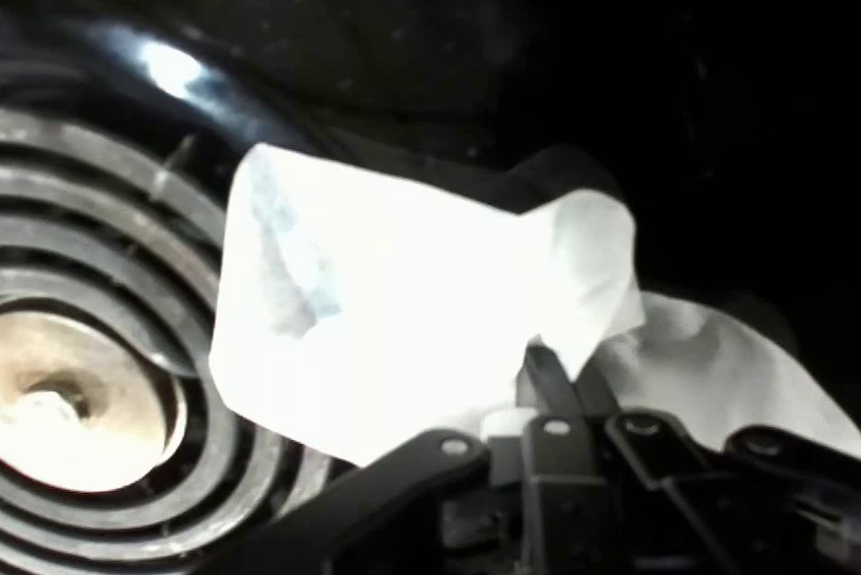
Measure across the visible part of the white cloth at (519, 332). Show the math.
Actual span ~ 13.0 cm
Edge pixels: (220, 291), (806, 373)
Span in pixels = sqrt((806 - 220)**2 + (373 - 291)**2) = 592 px
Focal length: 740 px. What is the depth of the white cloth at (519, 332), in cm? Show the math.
Distance from the camera = focal length * actual span / span in pixels = 740 * 13.0 / 592 = 16.2 cm
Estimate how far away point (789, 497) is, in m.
0.112
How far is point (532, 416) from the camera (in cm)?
14.0
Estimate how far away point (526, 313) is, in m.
0.160
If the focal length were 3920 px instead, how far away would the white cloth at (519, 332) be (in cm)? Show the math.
Distance from the camera = focal length * actual span / span in pixels = 3920 * 13.0 / 592 = 86.1 cm
